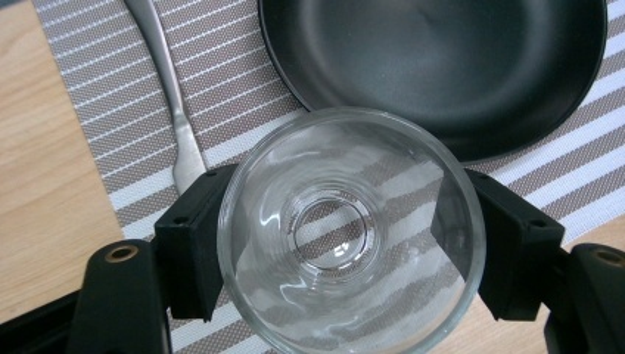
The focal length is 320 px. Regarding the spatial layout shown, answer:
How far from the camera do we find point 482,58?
0.677ft

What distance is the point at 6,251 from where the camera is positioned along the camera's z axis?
0.190 meters

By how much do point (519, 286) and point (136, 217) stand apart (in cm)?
19.6

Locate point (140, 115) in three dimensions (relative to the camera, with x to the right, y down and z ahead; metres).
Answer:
(-0.110, -0.039, 0.204)

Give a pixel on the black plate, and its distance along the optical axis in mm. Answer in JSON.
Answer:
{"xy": [435, 67], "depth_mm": 206}

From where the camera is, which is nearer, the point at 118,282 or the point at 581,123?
the point at 118,282

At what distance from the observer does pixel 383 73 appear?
0.672ft

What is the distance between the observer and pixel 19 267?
0.619 ft

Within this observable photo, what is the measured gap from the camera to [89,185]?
197mm

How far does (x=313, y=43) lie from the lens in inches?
8.02

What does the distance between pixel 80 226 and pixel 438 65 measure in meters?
0.245

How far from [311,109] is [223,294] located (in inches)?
4.68

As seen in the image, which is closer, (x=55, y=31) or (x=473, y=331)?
(x=473, y=331)

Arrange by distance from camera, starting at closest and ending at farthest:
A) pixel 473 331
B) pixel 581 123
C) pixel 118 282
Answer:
pixel 118 282
pixel 473 331
pixel 581 123

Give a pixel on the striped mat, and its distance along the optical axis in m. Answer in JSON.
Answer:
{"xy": [243, 81], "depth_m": 0.209}

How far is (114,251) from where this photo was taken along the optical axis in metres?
0.069

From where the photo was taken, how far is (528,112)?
18.8 cm

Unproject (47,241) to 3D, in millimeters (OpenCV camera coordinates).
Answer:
(-160, 38, 191)

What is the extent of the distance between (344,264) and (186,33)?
18.2cm

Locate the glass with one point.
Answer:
(347, 236)
